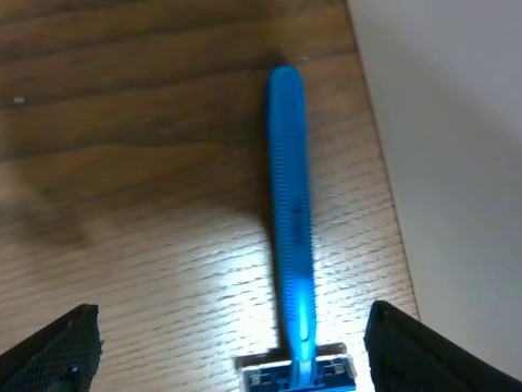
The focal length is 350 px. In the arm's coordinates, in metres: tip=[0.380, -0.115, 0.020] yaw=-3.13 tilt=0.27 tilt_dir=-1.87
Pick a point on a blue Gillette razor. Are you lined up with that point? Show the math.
Blue Gillette razor: pixel (313, 374)
Spot straight below the gripper: (215, 276)
Offset right in the picture ≈ 0.034 m
Offset up in the picture ≈ -0.031 m
Picture right, in the arm's axes = (cos(yaw), sin(yaw)) = (cos(-3.13), sin(-3.13)) = (-1.000, -0.012)
Picture up, in the arm's axes = (-sin(yaw), cos(yaw)) = (0.012, -1.000)
Move = offset right * picture right + offset up * picture up = 0.034 * (-1.000, -0.012) + (-0.031) * (0.012, -1.000) = (-0.034, 0.031) m
New position = tip + move = (0.380, -0.115) + (-0.034, 0.031) = (0.346, -0.084) m
Length of the move = sqrt((-0.034)^2 + 0.031^2) = 0.046 m
Lined up (within 0.02 m)? 0.046 >= 0.02, so no
